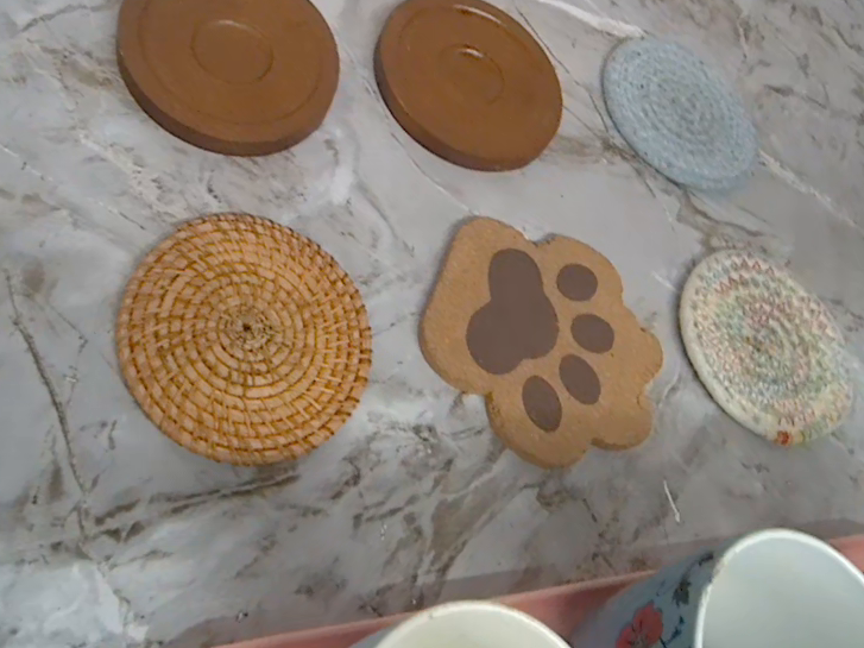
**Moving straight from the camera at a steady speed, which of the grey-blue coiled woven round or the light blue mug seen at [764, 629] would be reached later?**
the grey-blue coiled woven round

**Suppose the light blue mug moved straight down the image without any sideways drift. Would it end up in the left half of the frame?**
no

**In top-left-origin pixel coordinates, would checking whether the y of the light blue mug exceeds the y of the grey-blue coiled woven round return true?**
yes

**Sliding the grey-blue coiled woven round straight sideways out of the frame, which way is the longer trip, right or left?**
left

